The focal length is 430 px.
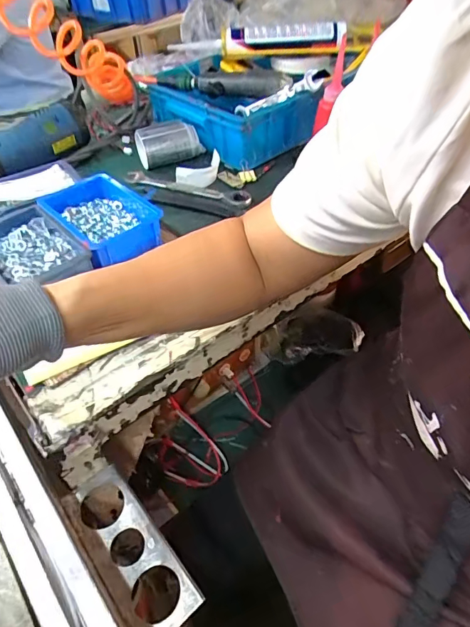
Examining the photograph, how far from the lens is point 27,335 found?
240 mm

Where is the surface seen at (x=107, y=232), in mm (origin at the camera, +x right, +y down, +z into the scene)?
(-155, -99, 531)

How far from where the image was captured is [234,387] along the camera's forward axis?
889mm

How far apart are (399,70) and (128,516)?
1.293 feet

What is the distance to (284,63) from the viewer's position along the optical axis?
828 millimetres

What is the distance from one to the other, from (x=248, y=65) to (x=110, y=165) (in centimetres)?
35.7

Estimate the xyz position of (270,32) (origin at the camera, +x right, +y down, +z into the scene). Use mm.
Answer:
(67, -527, 814)

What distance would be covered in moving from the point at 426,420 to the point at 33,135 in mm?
656

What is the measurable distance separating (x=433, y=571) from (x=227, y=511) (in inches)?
11.92

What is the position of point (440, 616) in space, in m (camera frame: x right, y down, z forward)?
(0.180, 0.266, 0.381)

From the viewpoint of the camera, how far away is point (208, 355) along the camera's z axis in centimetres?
44.7

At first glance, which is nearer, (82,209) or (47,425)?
(47,425)

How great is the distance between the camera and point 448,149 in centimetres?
22.0

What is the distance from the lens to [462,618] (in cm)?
36.8

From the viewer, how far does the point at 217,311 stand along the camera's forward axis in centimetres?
37.4

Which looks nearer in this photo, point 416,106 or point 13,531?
point 416,106

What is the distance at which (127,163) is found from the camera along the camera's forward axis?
0.784m

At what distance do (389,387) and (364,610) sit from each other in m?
0.219

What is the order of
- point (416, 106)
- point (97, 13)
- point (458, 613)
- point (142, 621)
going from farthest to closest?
point (97, 13) > point (458, 613) > point (142, 621) > point (416, 106)

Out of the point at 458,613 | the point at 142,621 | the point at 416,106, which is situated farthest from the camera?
the point at 458,613

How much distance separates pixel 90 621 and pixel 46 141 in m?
0.636

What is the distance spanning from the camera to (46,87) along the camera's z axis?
112.0 centimetres

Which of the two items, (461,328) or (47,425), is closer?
(461,328)
